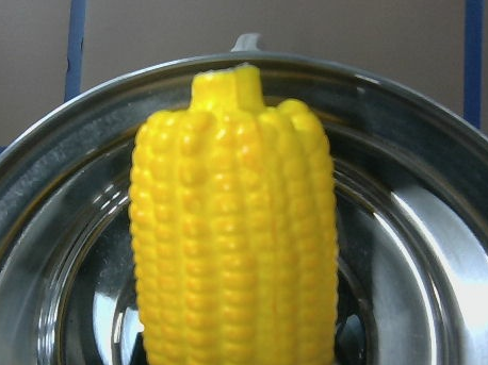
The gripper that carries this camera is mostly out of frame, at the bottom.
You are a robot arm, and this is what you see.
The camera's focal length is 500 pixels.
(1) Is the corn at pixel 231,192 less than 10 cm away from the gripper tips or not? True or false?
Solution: true
